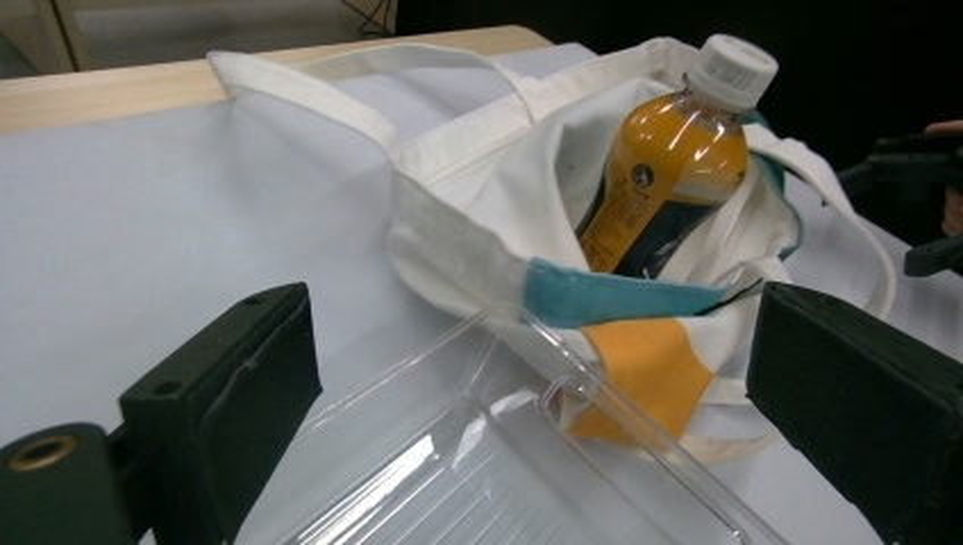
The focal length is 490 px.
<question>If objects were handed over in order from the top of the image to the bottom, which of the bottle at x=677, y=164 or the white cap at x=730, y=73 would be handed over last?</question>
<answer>The bottle</answer>
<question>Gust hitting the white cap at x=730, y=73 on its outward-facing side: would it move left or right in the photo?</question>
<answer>Left</answer>
